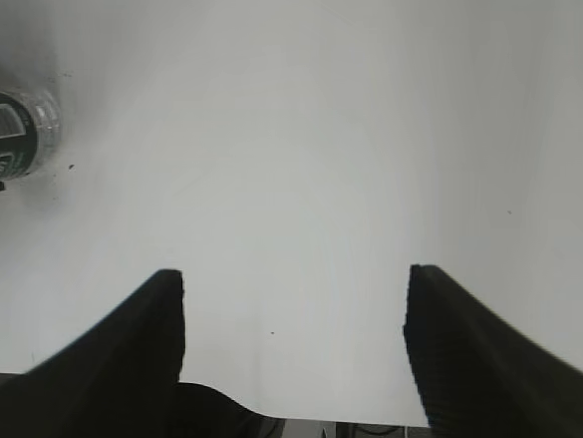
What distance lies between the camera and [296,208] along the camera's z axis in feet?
1.054

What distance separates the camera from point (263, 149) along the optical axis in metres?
0.314

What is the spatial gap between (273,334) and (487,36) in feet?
0.775

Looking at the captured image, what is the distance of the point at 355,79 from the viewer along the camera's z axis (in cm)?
29.2

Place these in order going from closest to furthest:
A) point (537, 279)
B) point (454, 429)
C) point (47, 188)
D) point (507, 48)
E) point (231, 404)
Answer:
point (454, 429) → point (507, 48) → point (537, 279) → point (47, 188) → point (231, 404)

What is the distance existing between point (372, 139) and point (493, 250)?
0.342 feet

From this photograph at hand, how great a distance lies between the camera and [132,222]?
34.5 cm

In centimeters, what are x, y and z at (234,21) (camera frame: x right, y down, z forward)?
(-3.4, -11.9, 29.4)

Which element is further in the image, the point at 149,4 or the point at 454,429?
the point at 149,4

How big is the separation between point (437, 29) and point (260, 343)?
237 mm

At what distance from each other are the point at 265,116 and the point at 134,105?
8.7 cm

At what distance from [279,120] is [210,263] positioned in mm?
112

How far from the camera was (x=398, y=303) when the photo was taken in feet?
1.079

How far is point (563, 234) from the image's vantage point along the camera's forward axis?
11.73 inches

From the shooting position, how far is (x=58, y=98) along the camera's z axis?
1.074ft

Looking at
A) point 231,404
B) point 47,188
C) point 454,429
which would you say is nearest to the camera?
point 454,429

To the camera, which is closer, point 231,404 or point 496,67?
point 496,67

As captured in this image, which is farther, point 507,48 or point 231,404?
point 231,404

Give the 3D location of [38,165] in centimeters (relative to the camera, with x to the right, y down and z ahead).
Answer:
(-16.5, -3.5, 32.3)

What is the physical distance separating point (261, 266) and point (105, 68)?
0.540 ft

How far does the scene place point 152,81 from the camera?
1.026ft

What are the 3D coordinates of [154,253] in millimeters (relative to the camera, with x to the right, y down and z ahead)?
(-96, 24, 348)

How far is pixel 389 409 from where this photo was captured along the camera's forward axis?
353mm
